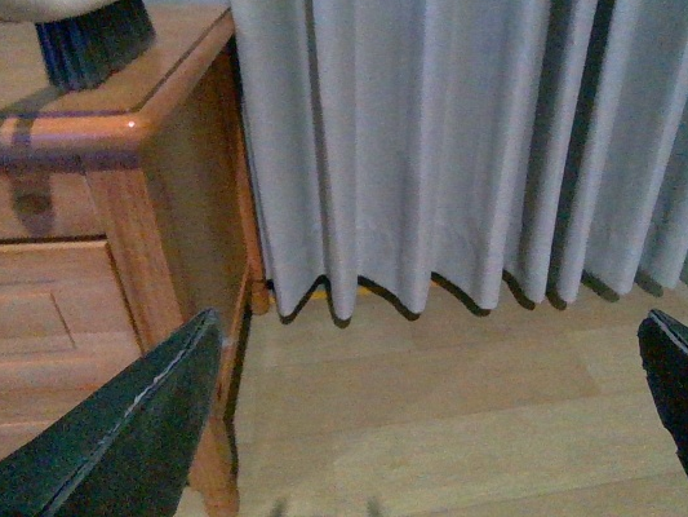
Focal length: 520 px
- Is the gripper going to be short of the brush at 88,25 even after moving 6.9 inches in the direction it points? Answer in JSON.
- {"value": true}
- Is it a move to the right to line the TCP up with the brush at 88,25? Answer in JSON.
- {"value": false}
